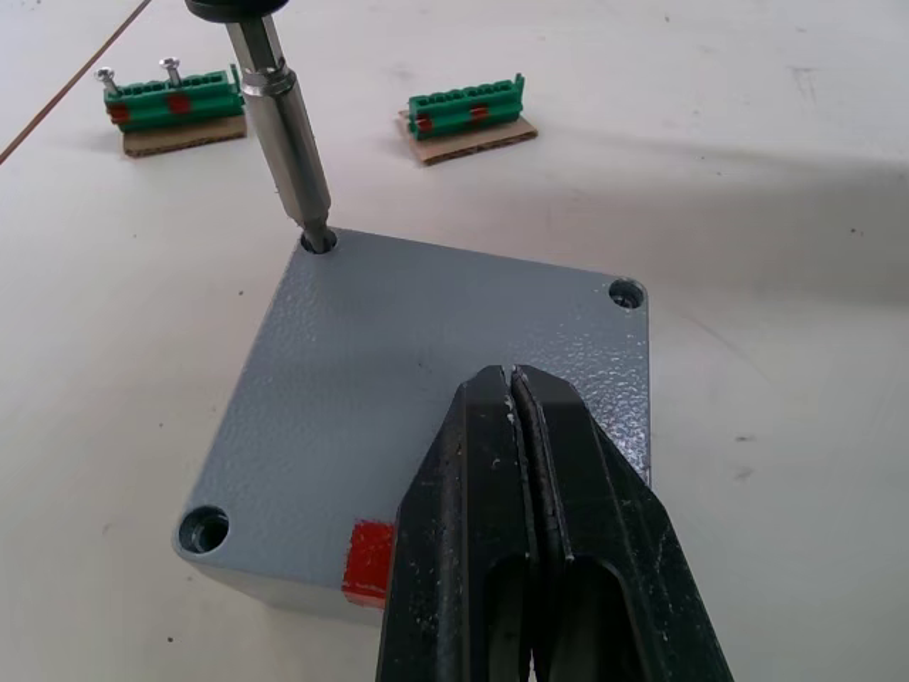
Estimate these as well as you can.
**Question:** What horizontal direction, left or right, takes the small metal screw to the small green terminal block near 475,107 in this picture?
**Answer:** right

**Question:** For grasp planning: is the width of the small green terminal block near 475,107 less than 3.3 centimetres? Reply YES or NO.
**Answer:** YES

